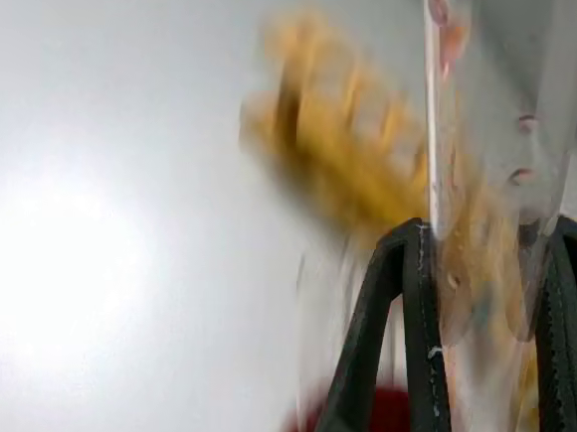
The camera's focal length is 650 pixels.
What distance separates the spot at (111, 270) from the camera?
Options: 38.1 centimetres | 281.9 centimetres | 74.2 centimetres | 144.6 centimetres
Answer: 38.1 centimetres
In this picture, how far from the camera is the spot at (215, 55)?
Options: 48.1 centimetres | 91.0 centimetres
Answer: 48.1 centimetres
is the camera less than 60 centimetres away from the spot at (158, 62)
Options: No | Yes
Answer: Yes
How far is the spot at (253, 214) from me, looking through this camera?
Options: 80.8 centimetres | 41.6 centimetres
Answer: 41.6 centimetres
